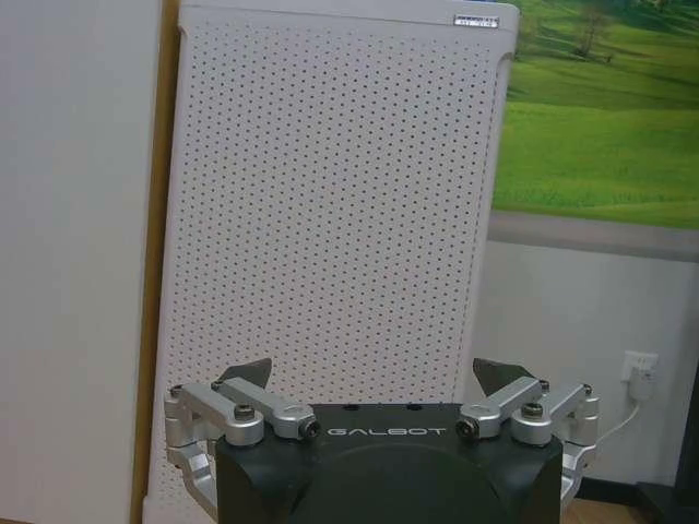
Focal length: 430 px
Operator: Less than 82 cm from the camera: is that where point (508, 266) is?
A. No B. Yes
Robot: A.
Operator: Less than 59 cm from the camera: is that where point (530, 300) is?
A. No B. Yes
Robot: A.
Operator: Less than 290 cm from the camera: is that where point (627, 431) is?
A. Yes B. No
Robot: A.
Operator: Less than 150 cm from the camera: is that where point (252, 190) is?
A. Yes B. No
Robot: A.
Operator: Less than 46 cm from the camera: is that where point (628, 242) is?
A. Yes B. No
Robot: B.
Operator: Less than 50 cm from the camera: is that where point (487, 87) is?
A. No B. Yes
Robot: A.
